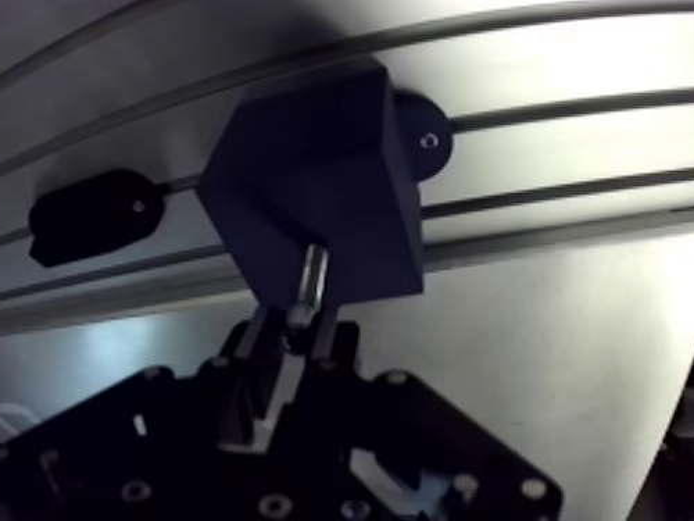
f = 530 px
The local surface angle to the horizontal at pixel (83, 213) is 31°.
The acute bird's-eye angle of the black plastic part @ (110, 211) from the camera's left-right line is 15°.
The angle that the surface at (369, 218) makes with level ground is 3°.
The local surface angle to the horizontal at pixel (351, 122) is 85°.
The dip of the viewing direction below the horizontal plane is 49°.
